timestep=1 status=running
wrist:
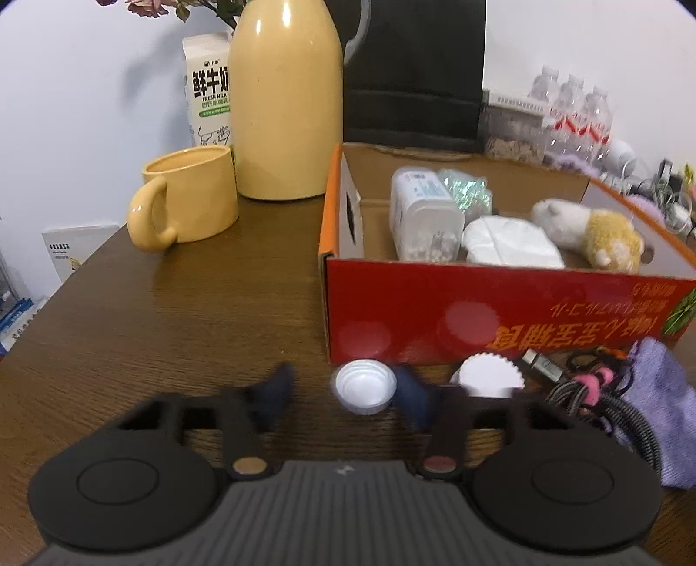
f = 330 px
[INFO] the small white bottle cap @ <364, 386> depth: 15 cm
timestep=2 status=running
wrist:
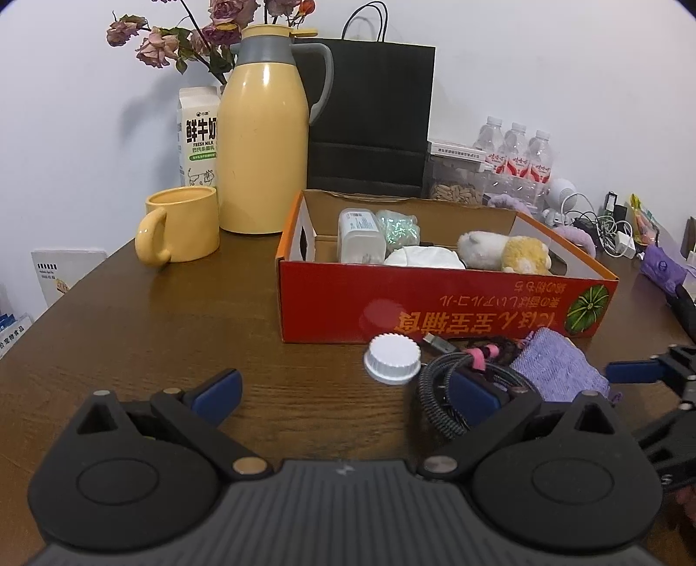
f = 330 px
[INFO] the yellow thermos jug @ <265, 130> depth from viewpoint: 39 cm
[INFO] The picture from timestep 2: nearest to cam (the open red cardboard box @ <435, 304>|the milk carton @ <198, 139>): the open red cardboard box
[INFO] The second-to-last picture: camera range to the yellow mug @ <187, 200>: 27 cm
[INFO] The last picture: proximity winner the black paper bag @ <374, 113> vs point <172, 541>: point <172, 541>
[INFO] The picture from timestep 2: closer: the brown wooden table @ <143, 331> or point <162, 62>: the brown wooden table @ <143, 331>
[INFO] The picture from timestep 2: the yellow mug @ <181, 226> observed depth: 34 cm
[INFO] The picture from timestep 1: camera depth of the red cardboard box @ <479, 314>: 15 cm
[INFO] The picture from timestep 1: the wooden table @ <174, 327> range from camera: 20 cm
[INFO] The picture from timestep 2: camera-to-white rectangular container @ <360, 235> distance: 30 cm
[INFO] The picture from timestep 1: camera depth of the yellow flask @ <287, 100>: 30 cm
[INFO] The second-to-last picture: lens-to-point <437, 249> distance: 22 cm
